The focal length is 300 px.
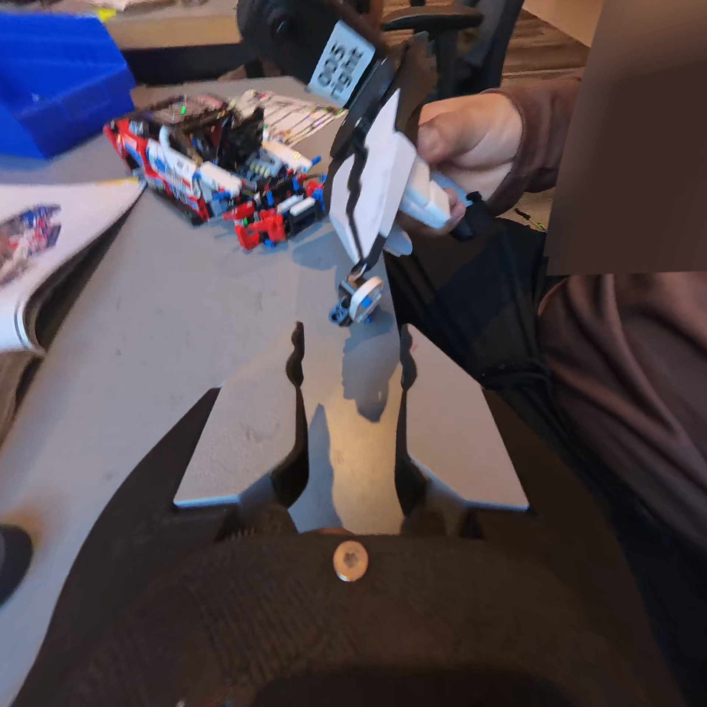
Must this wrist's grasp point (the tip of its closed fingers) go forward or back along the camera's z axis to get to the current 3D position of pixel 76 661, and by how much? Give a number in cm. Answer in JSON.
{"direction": "back", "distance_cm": 11.0}

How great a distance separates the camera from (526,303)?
1.019 feet

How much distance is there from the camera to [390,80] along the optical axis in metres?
0.17

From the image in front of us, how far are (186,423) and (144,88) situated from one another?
0.78m

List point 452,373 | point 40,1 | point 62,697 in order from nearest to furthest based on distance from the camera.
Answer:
1. point 62,697
2. point 452,373
3. point 40,1

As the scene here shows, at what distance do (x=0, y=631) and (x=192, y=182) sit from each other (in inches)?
12.77

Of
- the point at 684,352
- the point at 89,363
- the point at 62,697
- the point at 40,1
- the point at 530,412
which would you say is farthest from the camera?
the point at 40,1

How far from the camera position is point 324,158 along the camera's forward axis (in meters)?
0.38

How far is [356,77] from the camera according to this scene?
20.3cm

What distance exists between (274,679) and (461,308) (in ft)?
1.07

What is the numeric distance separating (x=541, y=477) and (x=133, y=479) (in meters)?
0.09

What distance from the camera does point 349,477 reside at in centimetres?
17.0

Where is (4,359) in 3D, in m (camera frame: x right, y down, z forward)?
(-0.232, 0.004, 0.197)

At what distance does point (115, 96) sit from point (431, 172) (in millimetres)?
560

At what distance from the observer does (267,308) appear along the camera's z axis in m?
0.24

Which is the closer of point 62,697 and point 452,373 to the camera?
point 62,697

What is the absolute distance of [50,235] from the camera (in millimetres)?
303

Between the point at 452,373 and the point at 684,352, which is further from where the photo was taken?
the point at 684,352

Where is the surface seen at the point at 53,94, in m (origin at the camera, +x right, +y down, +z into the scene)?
(-0.526, -0.455, 0.521)

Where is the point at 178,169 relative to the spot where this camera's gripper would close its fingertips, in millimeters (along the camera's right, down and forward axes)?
(-171, -165, 137)

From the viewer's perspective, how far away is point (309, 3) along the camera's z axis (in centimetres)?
16.6

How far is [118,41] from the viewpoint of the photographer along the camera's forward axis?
50.6cm

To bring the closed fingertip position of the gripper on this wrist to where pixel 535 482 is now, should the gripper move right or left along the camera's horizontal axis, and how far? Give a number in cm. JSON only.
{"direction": "right", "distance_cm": 4.1}

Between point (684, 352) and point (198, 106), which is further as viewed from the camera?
point (198, 106)

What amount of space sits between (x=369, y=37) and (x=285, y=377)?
0.746 ft

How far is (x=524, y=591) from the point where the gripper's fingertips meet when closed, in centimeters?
12.1

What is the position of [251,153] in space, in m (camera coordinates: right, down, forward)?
(-0.104, -0.204, 0.303)
